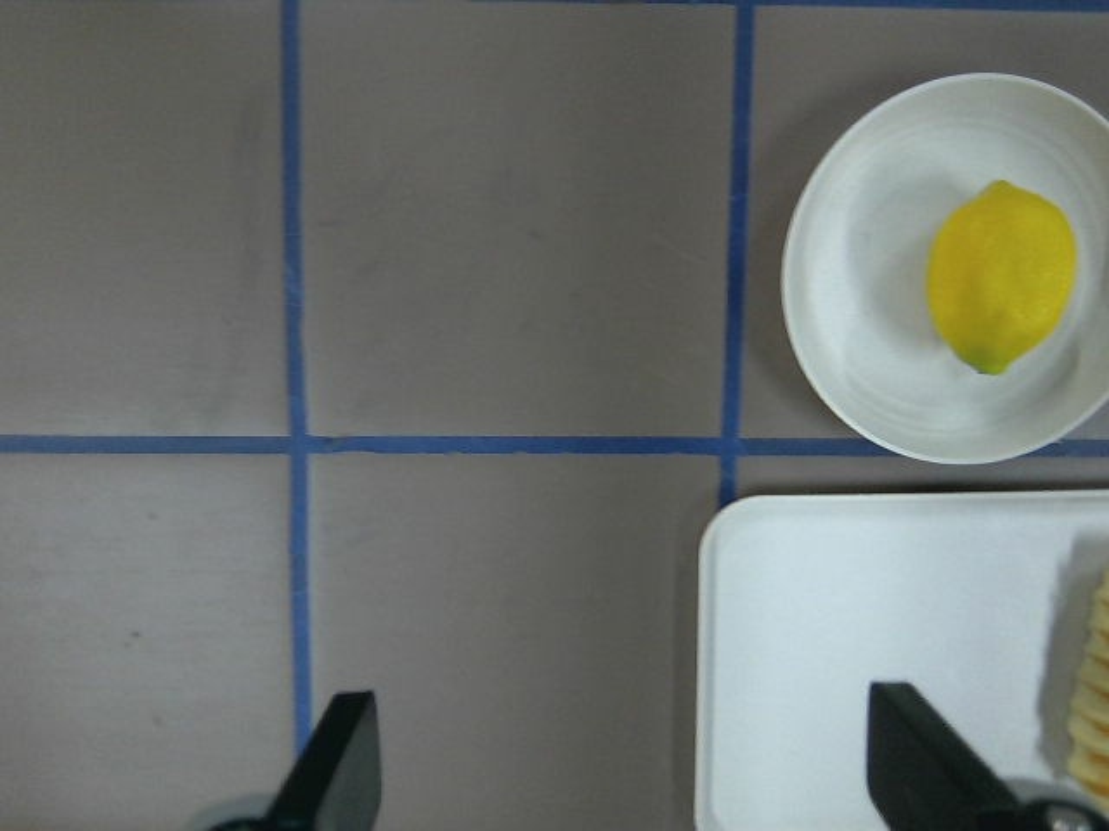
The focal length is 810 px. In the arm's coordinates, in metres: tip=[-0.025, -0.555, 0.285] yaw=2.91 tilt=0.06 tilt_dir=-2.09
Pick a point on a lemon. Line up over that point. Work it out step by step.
Lemon: pixel (1002, 258)
Spot straight below the gripper: (573, 490)
Gap right in the picture ≈ 0.205 m
Gap up in the picture ≈ 0.114 m
Picture right, in the arm's axes = (cos(yaw), sin(yaw)) = (cos(2.91), sin(2.91)) = (-0.973, 0.230)
Picture up, in the arm's axes = (-sin(yaw), cos(yaw)) = (-0.230, -0.973)
Move = gap right × picture right + gap up × picture up = 0.205 × (-0.973, 0.230) + 0.114 × (-0.230, -0.973) = (-0.226, -0.064) m
Goal = tip + move = (-0.025, -0.555) + (-0.226, -0.064) = (-0.251, -0.619) m
Distance to move = √((-0.226)² + (-0.064)²) = 0.235 m
Lined up to begin with (within 0.02 m)? 0.235 ≥ 0.02, so no
